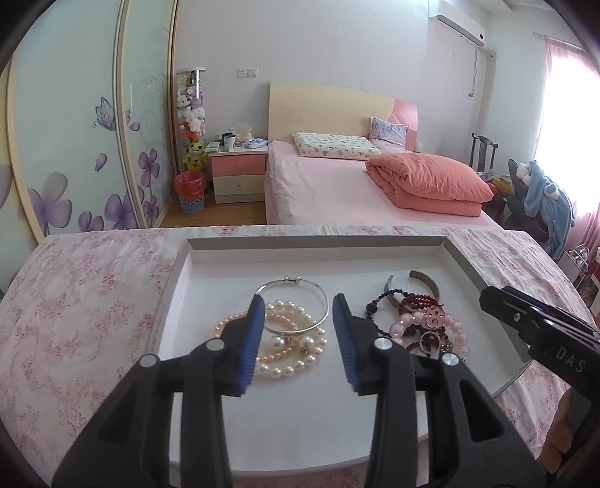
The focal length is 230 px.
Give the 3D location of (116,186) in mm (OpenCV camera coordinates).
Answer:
(-1024, -329, 965)

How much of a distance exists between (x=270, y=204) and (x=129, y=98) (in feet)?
3.772

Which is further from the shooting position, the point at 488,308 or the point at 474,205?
the point at 474,205

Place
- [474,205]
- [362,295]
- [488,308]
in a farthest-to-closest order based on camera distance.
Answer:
[474,205] > [362,295] > [488,308]

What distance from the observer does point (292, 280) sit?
0.226 m

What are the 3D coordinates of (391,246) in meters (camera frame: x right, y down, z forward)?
(0.111, 0.002, 0.262)

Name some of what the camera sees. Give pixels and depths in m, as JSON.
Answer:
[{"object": "shallow white tray", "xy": [375, 242], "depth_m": 0.257}]

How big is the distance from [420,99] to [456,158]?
96.0 cm

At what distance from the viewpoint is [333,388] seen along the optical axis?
14.5 centimetres

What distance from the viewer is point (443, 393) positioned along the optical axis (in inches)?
1.98

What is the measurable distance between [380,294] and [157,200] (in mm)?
1802

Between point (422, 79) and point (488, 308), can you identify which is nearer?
point (488, 308)

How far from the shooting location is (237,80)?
5.066ft

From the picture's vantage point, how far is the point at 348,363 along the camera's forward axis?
7.7cm

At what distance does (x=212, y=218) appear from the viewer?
5.478ft

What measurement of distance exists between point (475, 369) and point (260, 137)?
211.5cm

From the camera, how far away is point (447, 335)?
0.579 ft

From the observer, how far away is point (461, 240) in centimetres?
32.9
